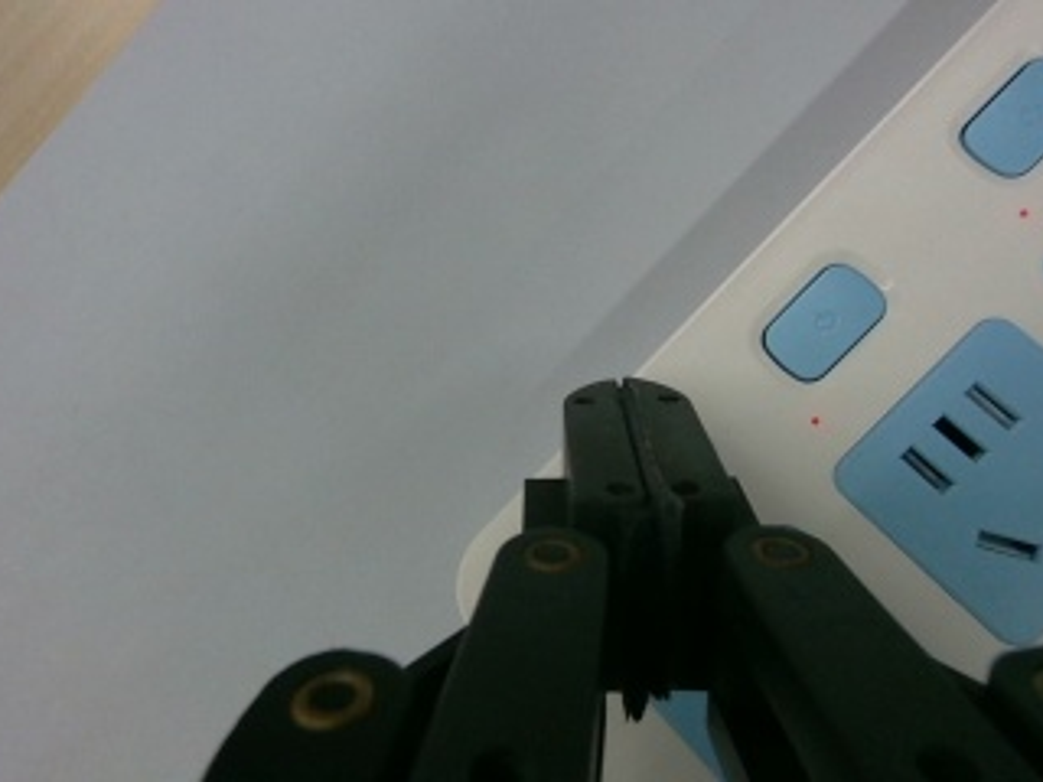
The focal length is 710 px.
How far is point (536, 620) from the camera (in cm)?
6.3
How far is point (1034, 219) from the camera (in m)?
0.102
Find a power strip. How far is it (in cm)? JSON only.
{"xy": [959, 366], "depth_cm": 10.1}
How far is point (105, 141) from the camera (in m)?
0.184
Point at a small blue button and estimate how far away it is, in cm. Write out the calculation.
Position in the image: (836, 311)
Edges: (782, 363), (865, 280)
Size in the image = √((865 - 782)² + (363 - 280)²) = 117 px
Real size ≈ 1.7 cm
Distance = focal length · real size / size in the image = 710 · 1.7 / 117 = 10.3 cm
